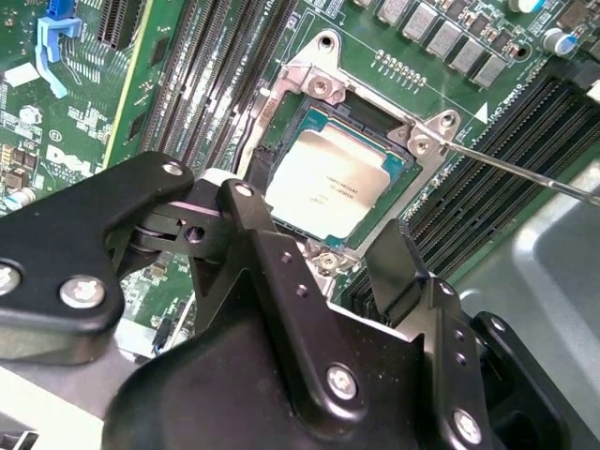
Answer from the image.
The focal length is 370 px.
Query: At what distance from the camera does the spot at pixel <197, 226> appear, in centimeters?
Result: around 10.7 cm
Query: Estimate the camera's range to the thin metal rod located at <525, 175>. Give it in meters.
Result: around 0.105 m
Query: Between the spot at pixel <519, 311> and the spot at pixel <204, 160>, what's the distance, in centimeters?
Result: around 14.8 cm
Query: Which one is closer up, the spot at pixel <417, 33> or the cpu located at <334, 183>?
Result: the spot at pixel <417, 33>
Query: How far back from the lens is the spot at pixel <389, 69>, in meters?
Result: around 0.136 m
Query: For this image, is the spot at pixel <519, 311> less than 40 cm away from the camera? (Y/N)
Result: Y
